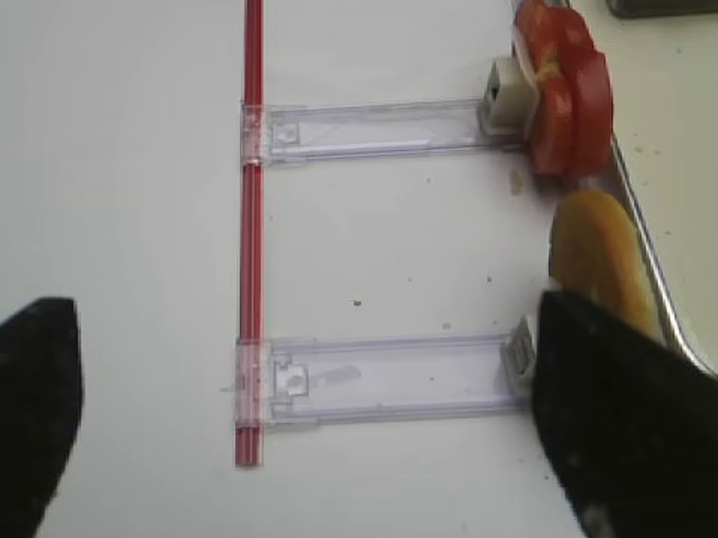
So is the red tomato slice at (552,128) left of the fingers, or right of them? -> right
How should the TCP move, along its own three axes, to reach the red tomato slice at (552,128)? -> 11.6 cm to the right, 3.4 cm down, 22.1 cm forward.
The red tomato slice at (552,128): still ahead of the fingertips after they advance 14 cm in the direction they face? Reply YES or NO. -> YES.
